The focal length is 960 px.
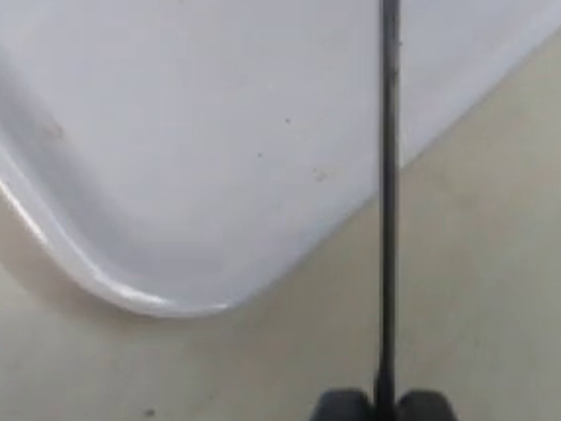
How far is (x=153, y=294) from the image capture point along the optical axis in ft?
0.579

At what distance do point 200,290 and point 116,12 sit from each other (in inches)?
2.23

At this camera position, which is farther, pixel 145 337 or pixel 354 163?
pixel 354 163

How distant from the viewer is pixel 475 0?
24.6 cm

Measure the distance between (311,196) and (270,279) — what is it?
23mm

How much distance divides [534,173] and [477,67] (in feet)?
0.110

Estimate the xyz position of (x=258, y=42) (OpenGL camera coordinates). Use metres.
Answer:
(-0.005, 0.036, -0.208)

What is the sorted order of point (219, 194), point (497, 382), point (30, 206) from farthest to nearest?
point (497, 382) → point (219, 194) → point (30, 206)

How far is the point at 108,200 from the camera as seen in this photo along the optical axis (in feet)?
0.601

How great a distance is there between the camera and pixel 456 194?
23.2cm

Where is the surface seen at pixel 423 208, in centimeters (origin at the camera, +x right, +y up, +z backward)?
(3.4, 0.0, -22.6)

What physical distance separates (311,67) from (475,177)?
0.053 metres

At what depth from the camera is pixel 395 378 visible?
0.212 m

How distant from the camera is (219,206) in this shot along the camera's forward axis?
19.5 cm

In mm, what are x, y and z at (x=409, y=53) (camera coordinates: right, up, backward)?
(31, 38, -231)

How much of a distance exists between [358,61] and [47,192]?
83mm

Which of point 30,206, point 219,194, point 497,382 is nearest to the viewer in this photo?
point 30,206

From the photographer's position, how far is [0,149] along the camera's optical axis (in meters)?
0.168

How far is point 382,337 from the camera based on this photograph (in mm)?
212

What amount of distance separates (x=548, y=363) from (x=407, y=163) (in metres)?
0.065

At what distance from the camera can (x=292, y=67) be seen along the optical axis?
8.34 inches

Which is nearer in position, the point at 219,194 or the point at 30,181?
the point at 30,181

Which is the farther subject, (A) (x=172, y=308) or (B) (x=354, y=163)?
(B) (x=354, y=163)
